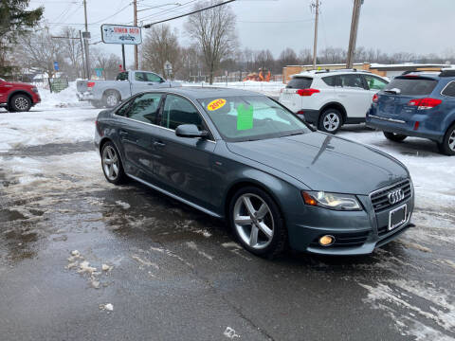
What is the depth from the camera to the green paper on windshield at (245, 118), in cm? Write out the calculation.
Opposite edges: (244, 103), (244, 130)
Real size across the view ≈ 30.7 cm
Apparent size = 130 - 103 = 27 px
Focal length ≈ 360 px
Distance = focal length × real size / apparent size = 360 × 30.7 / 27 = 409.3 cm
